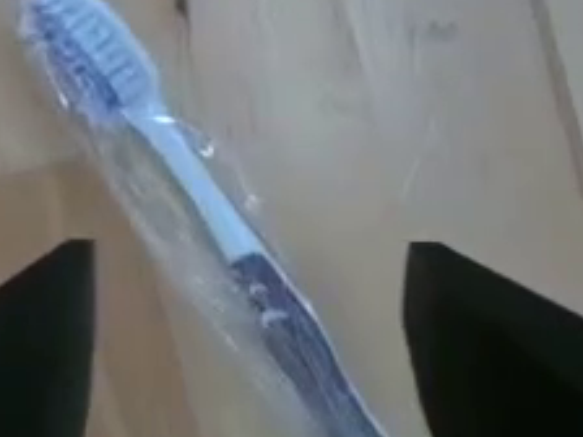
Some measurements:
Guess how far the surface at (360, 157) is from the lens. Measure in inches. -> 6.8 in.
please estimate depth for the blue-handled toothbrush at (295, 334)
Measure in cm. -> 17.0 cm.
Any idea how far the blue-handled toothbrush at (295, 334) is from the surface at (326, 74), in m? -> 0.052 m.
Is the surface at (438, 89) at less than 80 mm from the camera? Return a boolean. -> False
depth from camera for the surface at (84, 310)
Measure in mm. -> 92 mm.
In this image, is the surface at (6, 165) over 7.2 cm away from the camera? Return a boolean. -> True
